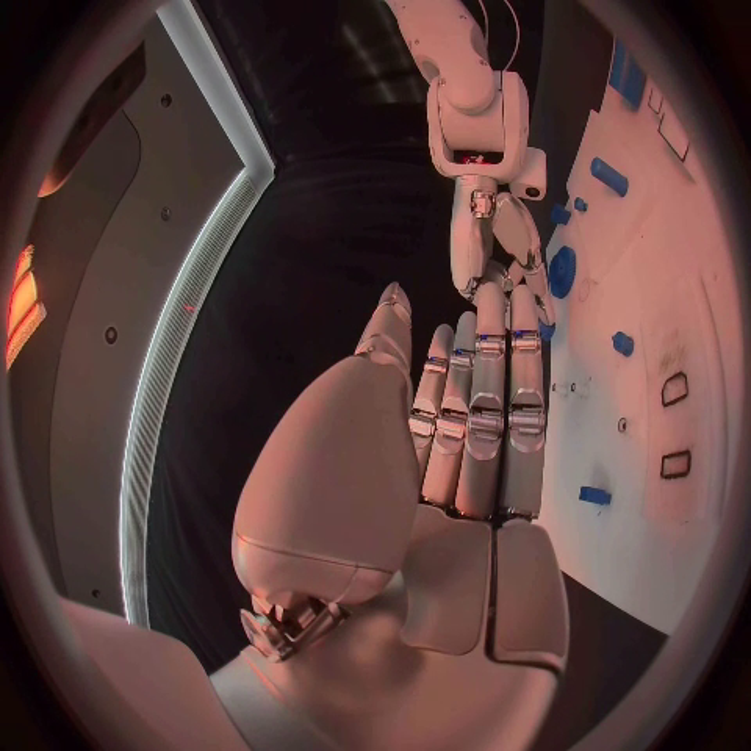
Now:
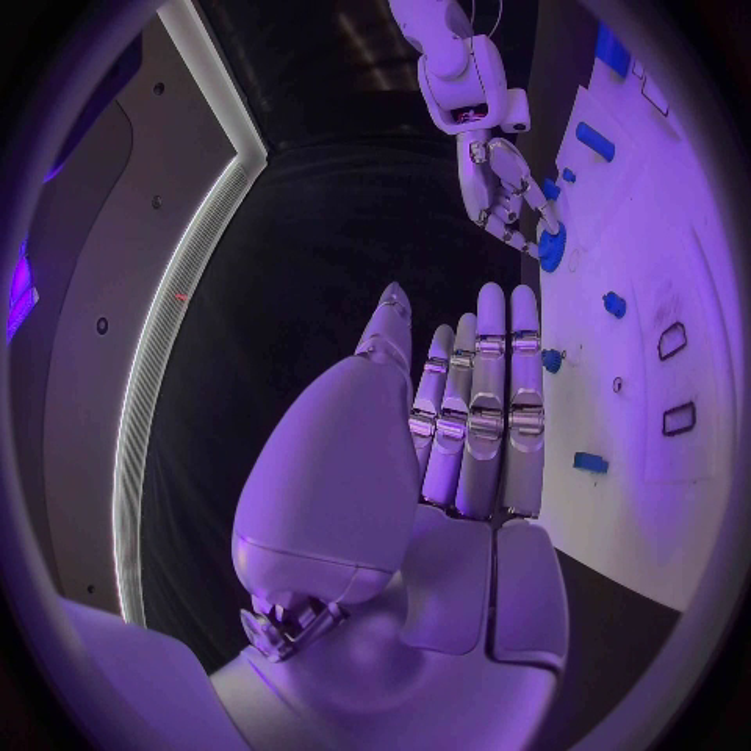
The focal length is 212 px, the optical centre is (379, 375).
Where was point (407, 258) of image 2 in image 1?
[415, 275]
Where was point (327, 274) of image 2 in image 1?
[335, 290]
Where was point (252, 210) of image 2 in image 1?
[260, 223]
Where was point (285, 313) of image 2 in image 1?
[293, 329]
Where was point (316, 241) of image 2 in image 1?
[324, 257]
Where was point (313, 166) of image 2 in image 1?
[321, 180]
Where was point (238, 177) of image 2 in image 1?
[246, 190]
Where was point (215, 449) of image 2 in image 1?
[222, 462]
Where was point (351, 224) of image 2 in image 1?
[358, 240]
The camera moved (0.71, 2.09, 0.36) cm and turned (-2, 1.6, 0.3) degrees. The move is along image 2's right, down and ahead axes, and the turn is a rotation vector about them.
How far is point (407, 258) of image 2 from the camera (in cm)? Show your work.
Same point in image 1: (415, 275)
Lens distortion: too large to triangulate
Depth: about 68.9 cm
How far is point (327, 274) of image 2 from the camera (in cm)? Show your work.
Same point in image 1: (335, 290)
Lens distortion: too large to triangulate
Depth: about 72.6 cm
